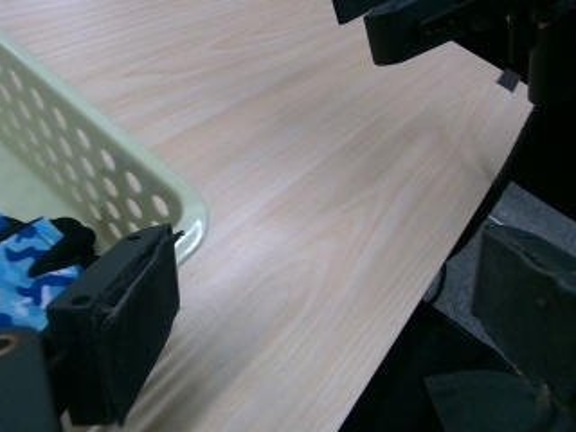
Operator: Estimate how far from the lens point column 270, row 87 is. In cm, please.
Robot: Around 32.7 cm.
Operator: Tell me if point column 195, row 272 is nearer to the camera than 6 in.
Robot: no
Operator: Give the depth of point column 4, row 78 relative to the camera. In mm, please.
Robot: The camera is 175 mm from point column 4, row 78.
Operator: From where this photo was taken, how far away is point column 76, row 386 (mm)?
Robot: It's about 62 mm away.
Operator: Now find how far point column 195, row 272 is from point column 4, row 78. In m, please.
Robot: It's about 0.125 m.
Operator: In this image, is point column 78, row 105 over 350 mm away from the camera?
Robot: no
